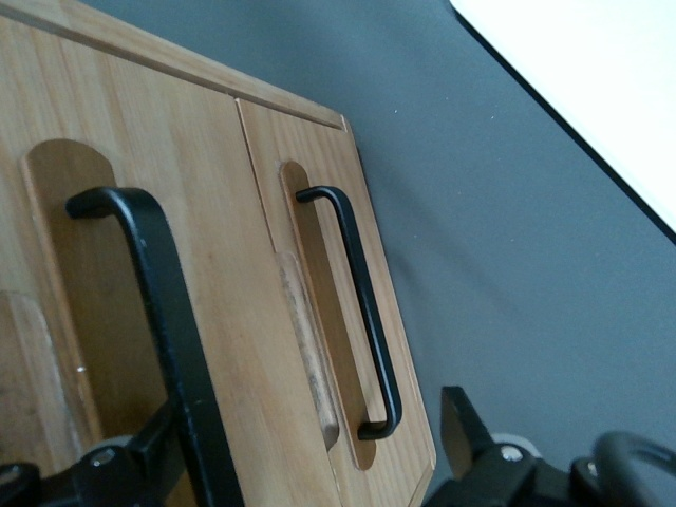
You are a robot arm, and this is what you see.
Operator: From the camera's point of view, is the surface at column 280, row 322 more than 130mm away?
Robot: yes
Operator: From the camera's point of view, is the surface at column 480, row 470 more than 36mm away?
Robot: yes
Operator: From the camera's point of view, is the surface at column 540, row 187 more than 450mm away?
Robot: no
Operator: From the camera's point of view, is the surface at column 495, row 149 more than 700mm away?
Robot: no
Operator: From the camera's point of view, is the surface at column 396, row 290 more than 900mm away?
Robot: no
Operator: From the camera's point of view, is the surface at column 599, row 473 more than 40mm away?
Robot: yes
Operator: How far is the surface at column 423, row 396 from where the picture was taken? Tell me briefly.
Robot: Looks like 383mm.
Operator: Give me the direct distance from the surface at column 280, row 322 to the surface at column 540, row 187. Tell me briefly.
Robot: It comes to 231mm.
